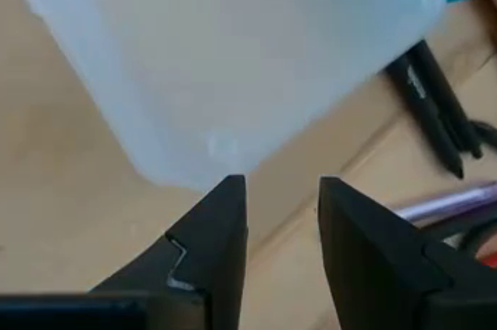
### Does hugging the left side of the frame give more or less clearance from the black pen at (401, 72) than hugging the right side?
more

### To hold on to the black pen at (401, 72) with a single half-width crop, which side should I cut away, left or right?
left

